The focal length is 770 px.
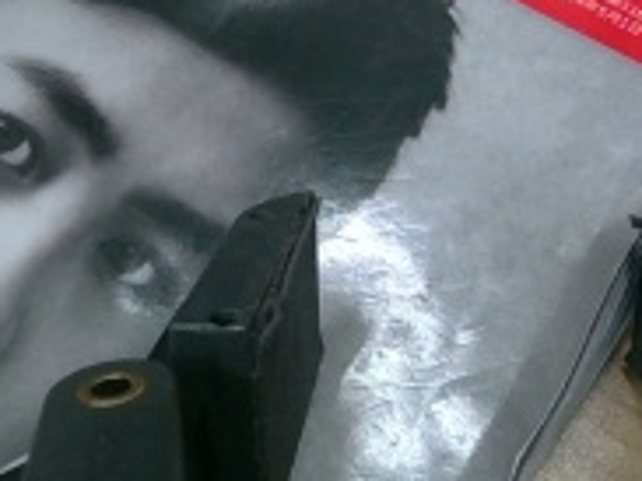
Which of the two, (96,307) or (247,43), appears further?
(247,43)

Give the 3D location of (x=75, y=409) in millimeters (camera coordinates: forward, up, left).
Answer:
(67, -14, 20)

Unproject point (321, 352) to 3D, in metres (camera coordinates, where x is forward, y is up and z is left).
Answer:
(0.092, -0.013, 0.000)

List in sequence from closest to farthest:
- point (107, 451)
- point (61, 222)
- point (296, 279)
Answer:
1. point (107, 451)
2. point (296, 279)
3. point (61, 222)

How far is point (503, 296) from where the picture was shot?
9.2 centimetres

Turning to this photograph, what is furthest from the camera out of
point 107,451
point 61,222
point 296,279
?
point 61,222

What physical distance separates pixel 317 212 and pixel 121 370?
3.6cm

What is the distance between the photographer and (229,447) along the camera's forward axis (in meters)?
0.072

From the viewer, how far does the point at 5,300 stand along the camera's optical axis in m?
0.101

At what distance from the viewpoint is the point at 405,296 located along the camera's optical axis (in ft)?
0.308

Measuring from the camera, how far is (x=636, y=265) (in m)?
0.089

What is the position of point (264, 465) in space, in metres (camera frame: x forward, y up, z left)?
(0.072, -0.021, 0.005)

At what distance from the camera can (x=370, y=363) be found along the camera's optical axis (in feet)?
0.298

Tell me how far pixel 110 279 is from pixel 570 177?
6.1cm

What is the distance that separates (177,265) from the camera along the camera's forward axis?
101 millimetres

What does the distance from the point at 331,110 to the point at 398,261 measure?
1.07 inches

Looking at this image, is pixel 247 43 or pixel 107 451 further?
pixel 247 43

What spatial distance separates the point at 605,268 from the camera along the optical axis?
0.301 ft

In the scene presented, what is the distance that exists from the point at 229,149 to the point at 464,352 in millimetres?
44

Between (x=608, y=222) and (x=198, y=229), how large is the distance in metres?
0.053

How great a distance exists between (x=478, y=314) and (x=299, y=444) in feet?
0.085

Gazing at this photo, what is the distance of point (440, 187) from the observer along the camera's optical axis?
9.9cm
